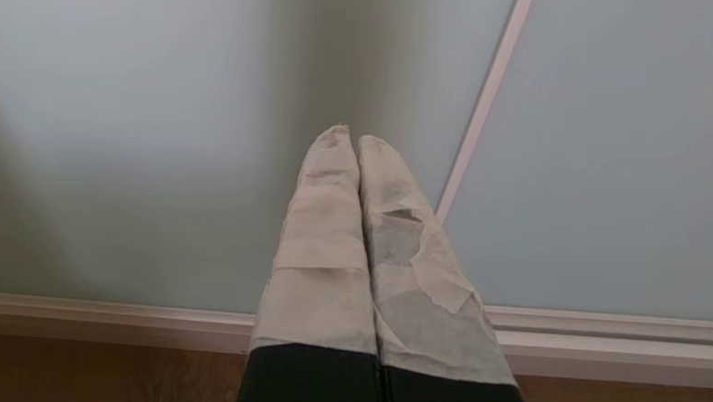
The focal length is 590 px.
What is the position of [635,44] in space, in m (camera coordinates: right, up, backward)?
(0.217, 0.123, -0.477)

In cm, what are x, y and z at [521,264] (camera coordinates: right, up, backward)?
(19.5, -7.6, -72.7)

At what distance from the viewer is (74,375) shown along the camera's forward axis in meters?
0.782

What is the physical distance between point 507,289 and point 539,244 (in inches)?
4.15

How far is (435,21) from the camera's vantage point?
1.500ft

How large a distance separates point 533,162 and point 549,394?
46.5 centimetres

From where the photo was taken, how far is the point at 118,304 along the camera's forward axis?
796mm

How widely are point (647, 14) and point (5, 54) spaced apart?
50.8cm

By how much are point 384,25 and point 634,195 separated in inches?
13.37

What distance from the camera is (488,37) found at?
471 millimetres

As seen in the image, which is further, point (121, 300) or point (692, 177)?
point (121, 300)

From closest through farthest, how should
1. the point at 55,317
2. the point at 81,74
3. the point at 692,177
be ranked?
the point at 81,74 → the point at 692,177 → the point at 55,317

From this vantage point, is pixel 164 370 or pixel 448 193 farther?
pixel 164 370

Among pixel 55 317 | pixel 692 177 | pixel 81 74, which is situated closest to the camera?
pixel 81 74

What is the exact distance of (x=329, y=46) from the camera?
18.38 inches

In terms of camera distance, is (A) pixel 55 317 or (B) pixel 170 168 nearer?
(B) pixel 170 168

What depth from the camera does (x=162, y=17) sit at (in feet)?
1.433

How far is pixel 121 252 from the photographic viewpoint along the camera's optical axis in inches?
27.30

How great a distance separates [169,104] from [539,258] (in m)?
0.459

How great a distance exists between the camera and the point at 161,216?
639 millimetres

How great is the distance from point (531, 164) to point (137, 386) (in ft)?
1.921

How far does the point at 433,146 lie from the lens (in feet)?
1.853

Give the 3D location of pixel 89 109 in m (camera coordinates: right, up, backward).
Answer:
(-0.242, 0.083, -0.508)
